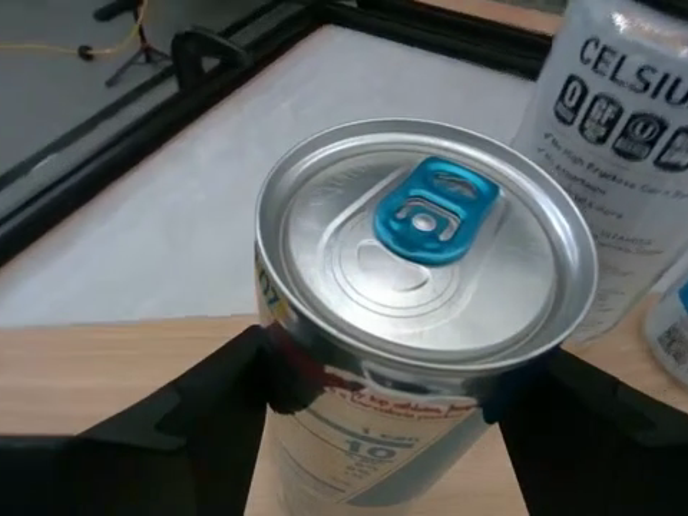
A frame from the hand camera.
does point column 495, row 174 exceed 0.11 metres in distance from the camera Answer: no
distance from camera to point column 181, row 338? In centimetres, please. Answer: roughly 21.5 centimetres
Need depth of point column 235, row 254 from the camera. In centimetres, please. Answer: roughly 31.0 centimetres
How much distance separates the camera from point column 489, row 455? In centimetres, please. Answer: roughly 18.8 centimetres
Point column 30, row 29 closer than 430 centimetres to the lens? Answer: yes
